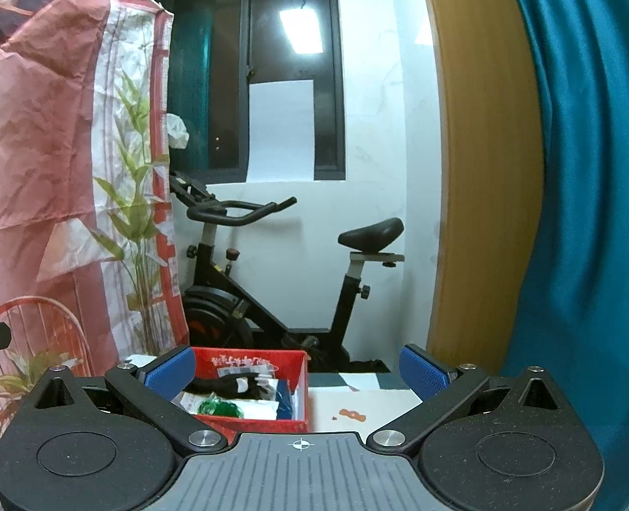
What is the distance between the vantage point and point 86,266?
25.12 inches

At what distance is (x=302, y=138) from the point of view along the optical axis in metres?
1.490

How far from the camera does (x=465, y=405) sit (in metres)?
0.067

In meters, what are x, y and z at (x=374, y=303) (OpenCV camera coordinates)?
(0.289, 0.228, 1.480)

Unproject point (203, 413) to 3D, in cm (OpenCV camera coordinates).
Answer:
(-21.3, 30.4, 52.4)

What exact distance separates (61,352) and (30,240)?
0.274 metres

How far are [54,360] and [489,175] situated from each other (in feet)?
3.859

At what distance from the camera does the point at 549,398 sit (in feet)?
0.205

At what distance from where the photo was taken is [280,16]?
135.6 cm

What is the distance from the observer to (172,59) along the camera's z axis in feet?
4.902

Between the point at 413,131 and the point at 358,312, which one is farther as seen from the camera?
the point at 358,312

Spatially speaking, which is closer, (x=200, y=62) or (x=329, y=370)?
(x=329, y=370)

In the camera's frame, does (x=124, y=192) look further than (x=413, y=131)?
No

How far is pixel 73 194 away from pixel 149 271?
0.405m

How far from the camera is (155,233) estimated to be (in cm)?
96.0

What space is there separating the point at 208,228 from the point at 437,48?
1.023 meters

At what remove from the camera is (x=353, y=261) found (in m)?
1.160
